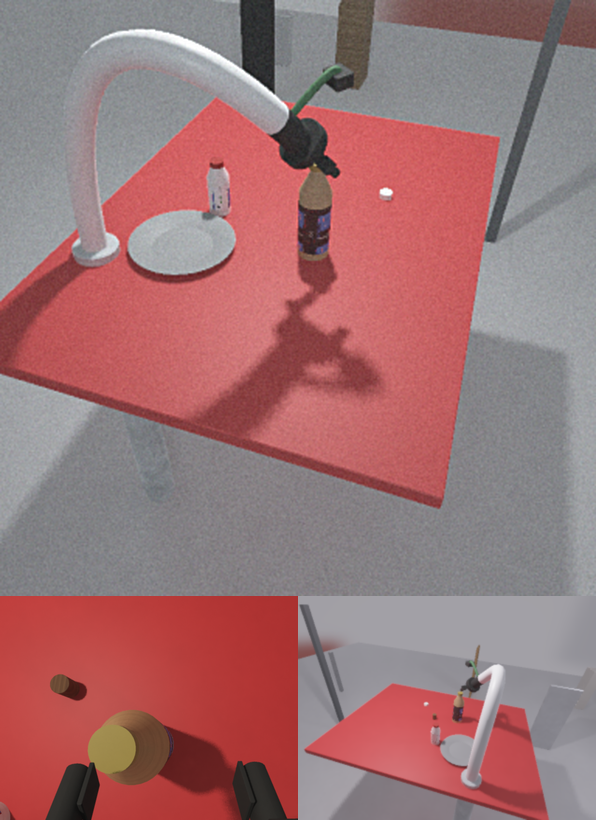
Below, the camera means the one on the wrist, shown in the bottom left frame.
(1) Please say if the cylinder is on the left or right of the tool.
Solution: Left.
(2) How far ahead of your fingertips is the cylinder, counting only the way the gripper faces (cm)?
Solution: Roughly 21 centimetres.
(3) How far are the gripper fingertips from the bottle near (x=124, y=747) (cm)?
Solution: Roughly 4 centimetres.
